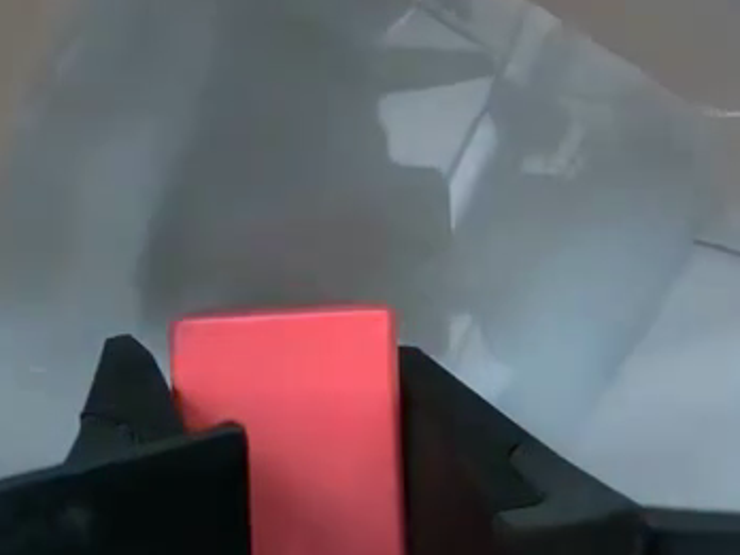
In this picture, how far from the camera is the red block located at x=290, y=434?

0.087 metres

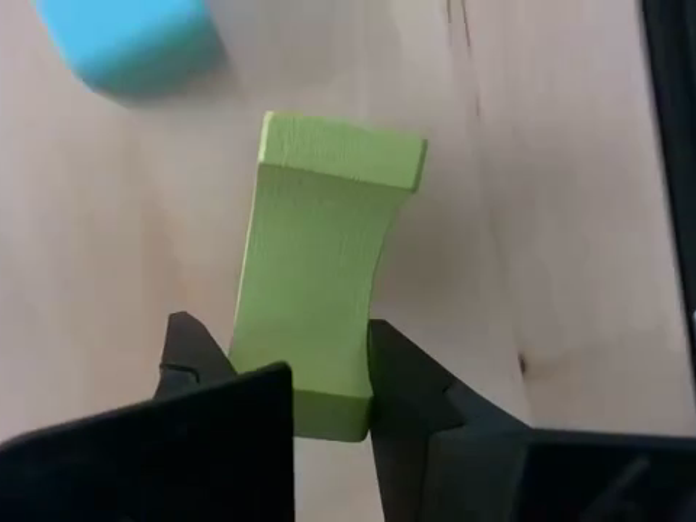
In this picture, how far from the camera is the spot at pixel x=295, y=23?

0.116 metres

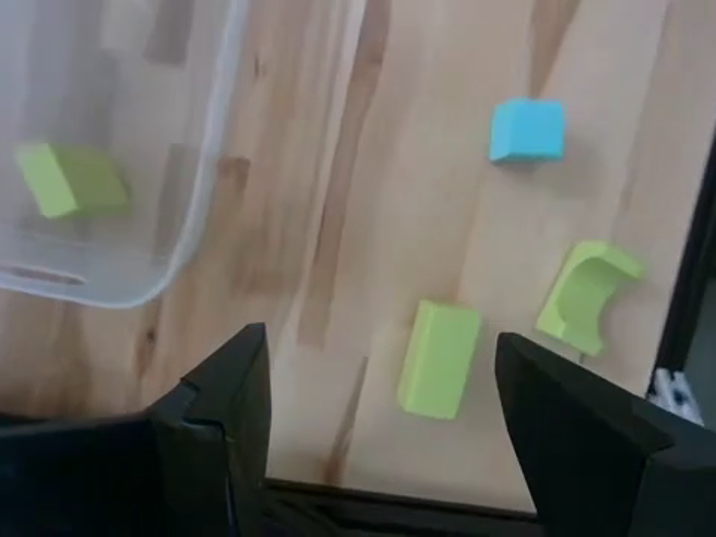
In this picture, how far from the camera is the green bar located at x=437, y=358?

0.267 metres

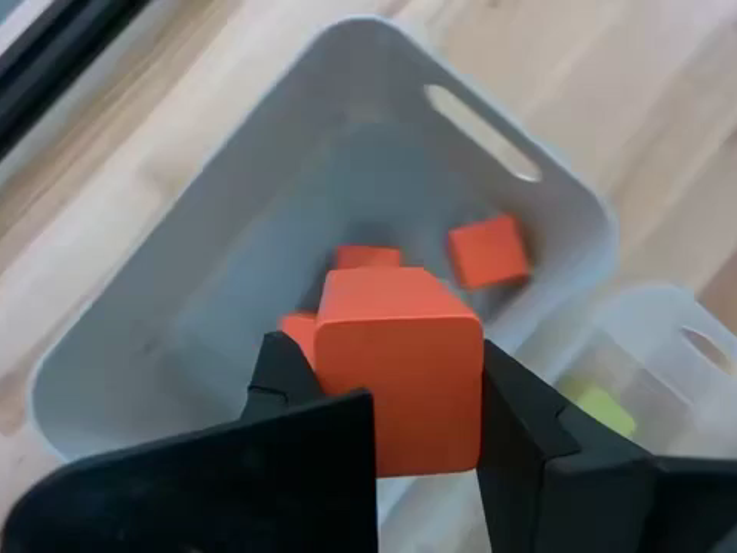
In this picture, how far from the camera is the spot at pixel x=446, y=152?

0.246 metres

